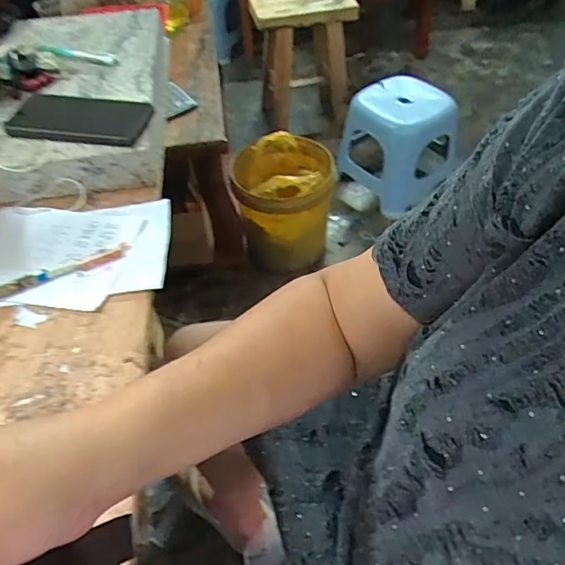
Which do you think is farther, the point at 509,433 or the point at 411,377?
the point at 411,377

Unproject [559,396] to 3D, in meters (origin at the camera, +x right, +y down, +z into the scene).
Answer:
(0.119, 0.049, 0.213)

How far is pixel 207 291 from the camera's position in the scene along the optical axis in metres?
1.356

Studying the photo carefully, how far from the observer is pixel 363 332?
14.52 inches

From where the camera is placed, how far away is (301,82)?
191.2 centimetres

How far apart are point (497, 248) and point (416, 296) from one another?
69 millimetres

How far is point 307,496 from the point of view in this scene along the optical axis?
499 mm

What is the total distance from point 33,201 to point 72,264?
134 mm

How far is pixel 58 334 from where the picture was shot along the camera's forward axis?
0.463m

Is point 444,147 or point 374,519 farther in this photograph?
point 444,147

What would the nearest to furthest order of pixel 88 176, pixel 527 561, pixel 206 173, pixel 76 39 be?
pixel 527 561 → pixel 88 176 → pixel 76 39 → pixel 206 173

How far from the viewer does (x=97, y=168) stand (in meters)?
0.563

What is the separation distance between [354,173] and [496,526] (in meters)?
1.500

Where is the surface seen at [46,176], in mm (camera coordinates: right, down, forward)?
(-267, -121, 557)

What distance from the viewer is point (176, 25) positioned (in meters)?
1.438

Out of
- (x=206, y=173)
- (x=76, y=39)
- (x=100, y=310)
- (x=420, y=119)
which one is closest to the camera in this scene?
(x=100, y=310)

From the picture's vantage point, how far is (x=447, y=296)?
0.962 ft

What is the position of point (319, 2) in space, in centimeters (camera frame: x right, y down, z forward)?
(11.5, -87.4, 151.0)

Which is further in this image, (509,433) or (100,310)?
(100,310)

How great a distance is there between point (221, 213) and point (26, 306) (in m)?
0.775

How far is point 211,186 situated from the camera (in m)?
1.154

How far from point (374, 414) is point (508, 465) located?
282 mm

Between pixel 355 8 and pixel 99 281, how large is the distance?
1.544 meters
